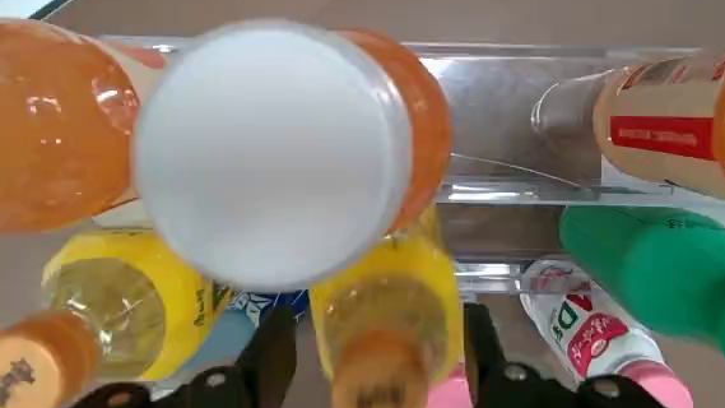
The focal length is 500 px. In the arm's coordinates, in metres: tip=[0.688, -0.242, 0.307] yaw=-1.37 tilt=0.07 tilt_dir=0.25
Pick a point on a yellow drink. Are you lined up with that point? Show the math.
Yellow drink: at (381, 320)
Where the gripper would land: (382, 321)
Offset right in the image ≈ 0.000 m
Offset up in the image ≈ 0.005 m
Image right, in the arm's axes = (cos(yaw), sin(yaw)) = (cos(-1.37), sin(-1.37)) = (0.199, -0.980)
Image up, in the arm's axes = (-sin(yaw), cos(yaw)) = (0.980, 0.199)
Move = offset right × image right + offset up × image up = 0.000 × (0.199, -0.980) + 0.005 × (0.980, 0.199) = (0.005, 0.001) m
New position = tip + move = (0.688, -0.242) + (0.005, 0.001) = (0.693, -0.241) m
Length of the move = √(0.005² + 0.001²) = 0.005 m
Lined up (within 0.02 m)? 0.005 < 0.02, so yes
